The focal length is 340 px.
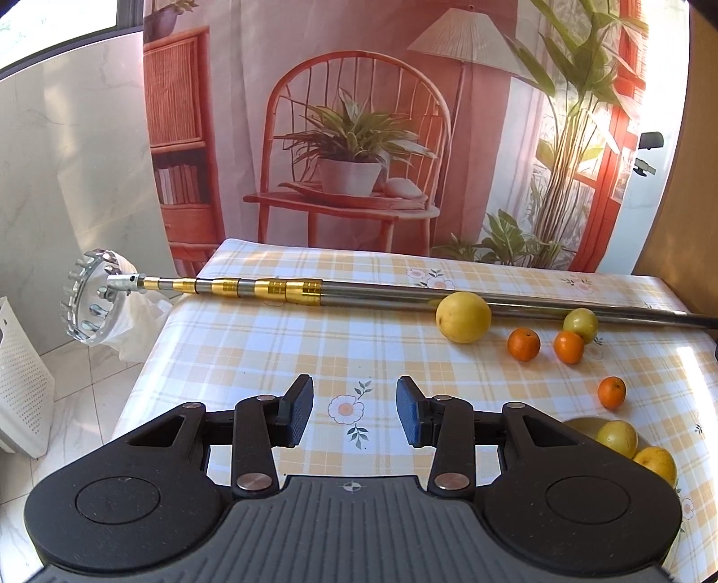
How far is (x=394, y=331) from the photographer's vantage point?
364 millimetres

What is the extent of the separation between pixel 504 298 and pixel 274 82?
61.5 centimetres

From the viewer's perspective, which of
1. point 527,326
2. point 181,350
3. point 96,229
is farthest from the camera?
point 96,229

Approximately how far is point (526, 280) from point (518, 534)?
501 millimetres

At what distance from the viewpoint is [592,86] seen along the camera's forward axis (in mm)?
488

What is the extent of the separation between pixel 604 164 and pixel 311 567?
0.914m

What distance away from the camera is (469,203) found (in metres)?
0.733

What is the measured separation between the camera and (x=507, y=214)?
729mm

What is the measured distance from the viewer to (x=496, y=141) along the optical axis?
2.057ft

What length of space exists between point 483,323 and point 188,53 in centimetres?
80.0

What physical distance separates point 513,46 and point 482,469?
2.449 ft

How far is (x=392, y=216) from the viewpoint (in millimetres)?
767

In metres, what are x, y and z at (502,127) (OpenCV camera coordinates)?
(0.325, -0.382, 0.604)

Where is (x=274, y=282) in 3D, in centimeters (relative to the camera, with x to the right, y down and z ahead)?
(-9.0, -2.5, 38.3)

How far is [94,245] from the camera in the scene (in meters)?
0.874

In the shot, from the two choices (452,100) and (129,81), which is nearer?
(452,100)

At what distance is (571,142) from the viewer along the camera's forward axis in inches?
22.98

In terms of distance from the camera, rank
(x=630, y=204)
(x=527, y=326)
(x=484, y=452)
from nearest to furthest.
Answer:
(x=484, y=452) < (x=527, y=326) < (x=630, y=204)

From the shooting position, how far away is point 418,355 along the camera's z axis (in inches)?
13.23

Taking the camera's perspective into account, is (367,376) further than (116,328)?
No

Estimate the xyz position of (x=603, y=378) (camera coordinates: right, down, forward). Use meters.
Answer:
(0.297, 0.088, 0.309)

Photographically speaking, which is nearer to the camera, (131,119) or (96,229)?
(131,119)

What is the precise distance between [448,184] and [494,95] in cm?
23.9
